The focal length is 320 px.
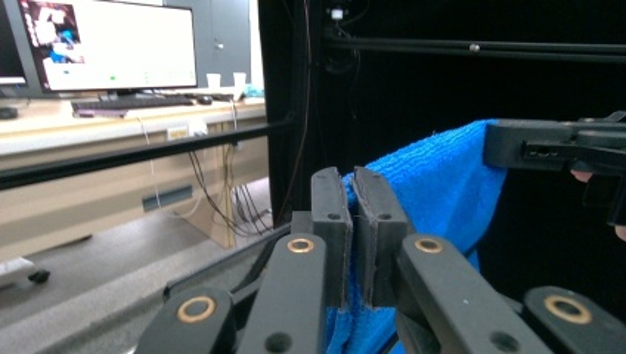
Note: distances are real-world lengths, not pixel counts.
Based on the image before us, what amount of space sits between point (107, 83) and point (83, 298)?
0.913 metres

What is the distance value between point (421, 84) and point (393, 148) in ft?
0.862

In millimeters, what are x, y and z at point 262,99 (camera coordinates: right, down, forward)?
(-263, -398, 1642)

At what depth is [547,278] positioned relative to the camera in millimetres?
1037

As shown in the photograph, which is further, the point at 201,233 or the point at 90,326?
the point at 201,233

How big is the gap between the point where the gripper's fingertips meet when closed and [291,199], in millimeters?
1367

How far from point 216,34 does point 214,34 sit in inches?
0.96

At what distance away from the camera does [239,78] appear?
1.985 metres

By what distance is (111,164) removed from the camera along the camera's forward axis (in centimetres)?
84.8

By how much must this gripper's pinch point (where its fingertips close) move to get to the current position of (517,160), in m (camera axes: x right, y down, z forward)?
(0.109, -0.017, 0.071)

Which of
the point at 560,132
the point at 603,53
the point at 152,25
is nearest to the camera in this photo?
the point at 560,132

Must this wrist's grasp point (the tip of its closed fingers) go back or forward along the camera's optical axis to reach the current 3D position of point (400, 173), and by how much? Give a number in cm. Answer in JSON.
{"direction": "forward", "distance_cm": 2.4}

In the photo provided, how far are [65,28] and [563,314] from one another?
165.3cm

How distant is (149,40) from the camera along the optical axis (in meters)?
1.416

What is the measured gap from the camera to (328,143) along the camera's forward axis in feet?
4.609

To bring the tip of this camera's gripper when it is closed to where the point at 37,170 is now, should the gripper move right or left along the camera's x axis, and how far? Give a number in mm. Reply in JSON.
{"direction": "left", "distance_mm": 652}

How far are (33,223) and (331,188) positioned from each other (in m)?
1.337

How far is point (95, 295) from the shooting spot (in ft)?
4.379

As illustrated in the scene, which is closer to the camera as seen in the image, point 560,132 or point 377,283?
point 377,283

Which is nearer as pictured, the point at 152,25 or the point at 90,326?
the point at 90,326

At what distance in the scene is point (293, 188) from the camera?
1434 millimetres

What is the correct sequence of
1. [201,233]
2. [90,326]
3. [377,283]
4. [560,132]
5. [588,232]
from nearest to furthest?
[377,283] → [560,132] → [588,232] → [90,326] → [201,233]

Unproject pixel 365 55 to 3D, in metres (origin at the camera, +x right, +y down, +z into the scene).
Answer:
(0.200, -0.470, 1.231)

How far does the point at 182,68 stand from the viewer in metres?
1.537

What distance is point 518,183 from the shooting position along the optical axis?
39.40 inches

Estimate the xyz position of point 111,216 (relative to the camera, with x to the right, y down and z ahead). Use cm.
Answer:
(-77.4, 14.9, 121.9)

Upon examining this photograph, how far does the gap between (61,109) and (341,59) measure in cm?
108.2
